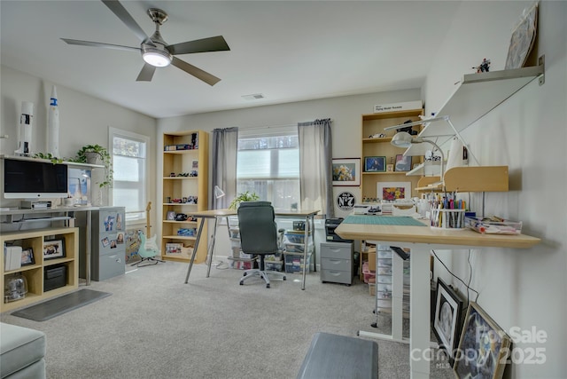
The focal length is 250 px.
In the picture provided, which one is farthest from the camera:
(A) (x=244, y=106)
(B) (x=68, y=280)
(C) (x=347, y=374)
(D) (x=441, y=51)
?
(A) (x=244, y=106)

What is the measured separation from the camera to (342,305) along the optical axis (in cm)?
257

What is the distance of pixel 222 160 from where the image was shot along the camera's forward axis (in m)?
4.39

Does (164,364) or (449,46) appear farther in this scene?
(449,46)

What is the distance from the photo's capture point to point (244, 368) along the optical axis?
162cm

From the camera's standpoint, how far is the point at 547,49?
923mm

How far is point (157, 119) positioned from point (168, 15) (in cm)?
330

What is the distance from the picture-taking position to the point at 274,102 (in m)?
4.11

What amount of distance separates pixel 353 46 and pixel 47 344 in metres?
3.60

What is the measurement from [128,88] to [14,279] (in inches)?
102

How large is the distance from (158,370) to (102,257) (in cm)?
243

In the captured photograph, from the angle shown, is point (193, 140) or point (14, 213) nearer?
point (14, 213)

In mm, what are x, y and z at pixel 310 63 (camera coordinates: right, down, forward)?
(305, -1418, 2836)

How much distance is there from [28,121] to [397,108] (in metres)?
4.39

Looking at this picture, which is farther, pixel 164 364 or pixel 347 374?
pixel 164 364

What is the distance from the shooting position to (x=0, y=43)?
243 centimetres

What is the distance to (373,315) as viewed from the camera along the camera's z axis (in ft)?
7.69

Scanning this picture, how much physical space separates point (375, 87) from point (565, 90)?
2855 millimetres

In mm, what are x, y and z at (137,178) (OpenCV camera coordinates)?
(-2632, -192, 4543)

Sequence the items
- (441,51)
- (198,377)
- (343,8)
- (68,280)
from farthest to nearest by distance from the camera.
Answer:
1. (68,280)
2. (441,51)
3. (343,8)
4. (198,377)

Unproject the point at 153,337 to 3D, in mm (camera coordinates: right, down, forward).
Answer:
(-1019, 1162, 1976)

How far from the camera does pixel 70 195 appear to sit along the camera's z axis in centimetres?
333

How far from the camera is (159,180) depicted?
4.84 m
